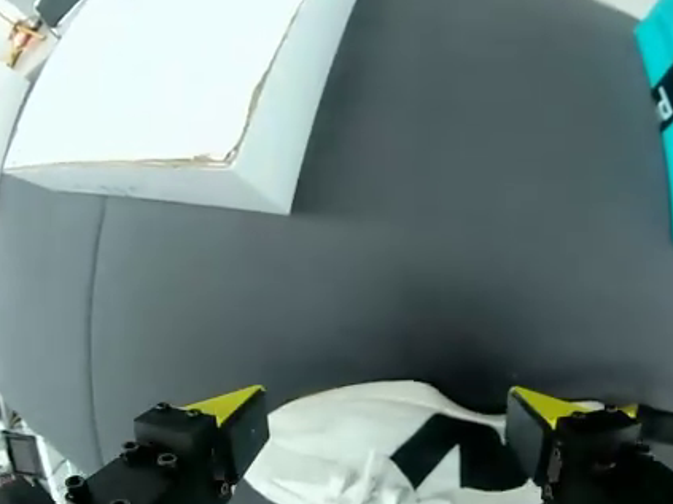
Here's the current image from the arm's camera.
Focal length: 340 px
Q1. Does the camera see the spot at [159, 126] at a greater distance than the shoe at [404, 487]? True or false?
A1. true

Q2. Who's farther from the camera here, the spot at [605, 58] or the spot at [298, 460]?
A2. the spot at [605, 58]

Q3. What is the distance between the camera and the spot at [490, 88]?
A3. around 24.5 cm

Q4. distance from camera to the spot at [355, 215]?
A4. around 25.2 cm

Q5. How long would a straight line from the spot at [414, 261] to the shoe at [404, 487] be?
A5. around 15.4 cm

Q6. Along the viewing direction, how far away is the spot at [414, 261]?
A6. around 24.0 cm

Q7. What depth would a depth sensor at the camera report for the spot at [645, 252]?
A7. around 20.1 cm

